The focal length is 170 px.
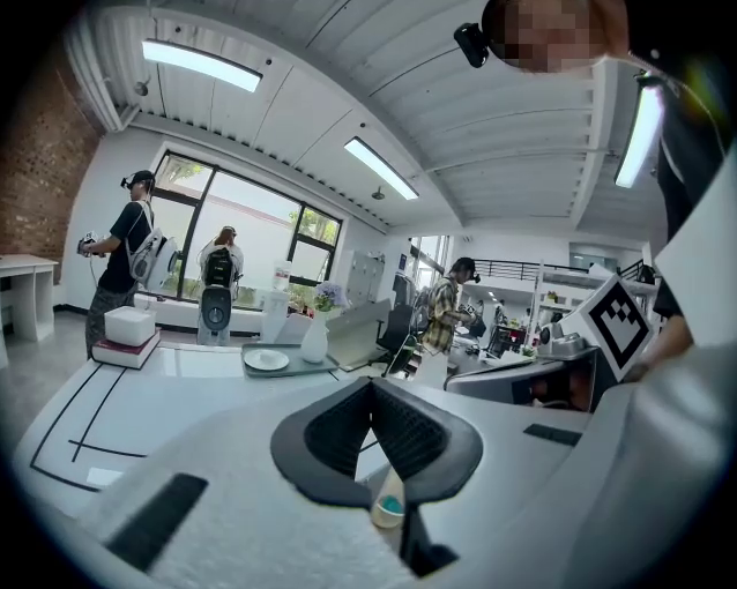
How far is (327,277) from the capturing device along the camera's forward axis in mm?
3677

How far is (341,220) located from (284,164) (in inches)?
64.51

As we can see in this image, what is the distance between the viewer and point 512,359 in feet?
4.359

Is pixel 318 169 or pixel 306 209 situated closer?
pixel 318 169

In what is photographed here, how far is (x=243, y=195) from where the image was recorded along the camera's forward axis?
2292 millimetres

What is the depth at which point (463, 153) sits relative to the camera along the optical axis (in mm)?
1511

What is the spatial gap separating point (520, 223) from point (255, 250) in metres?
4.496

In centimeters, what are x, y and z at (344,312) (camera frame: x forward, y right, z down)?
(320.0, -43.8, 33.2)

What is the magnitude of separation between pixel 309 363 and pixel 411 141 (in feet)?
7.527

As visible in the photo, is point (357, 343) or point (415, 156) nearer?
point (415, 156)

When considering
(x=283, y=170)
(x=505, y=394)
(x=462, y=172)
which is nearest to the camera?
(x=505, y=394)

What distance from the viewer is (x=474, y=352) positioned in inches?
135.99

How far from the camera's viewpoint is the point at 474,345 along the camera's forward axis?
3645 mm

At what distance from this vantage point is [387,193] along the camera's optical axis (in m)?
2.802

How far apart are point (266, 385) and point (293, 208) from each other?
3.326 m

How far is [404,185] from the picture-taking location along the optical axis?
1942 millimetres

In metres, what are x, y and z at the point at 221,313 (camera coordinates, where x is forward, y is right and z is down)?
(1.538, -1.571, 0.209)

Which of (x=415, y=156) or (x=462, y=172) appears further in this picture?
(x=462, y=172)

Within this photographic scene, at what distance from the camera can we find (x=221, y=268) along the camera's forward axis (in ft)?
4.988

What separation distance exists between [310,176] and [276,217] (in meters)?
0.945

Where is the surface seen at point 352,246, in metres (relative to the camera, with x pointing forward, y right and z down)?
(3.672, -0.337, -1.036)

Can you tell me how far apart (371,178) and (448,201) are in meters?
1.253

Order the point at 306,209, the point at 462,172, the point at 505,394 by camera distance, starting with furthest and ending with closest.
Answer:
the point at 306,209 → the point at 462,172 → the point at 505,394
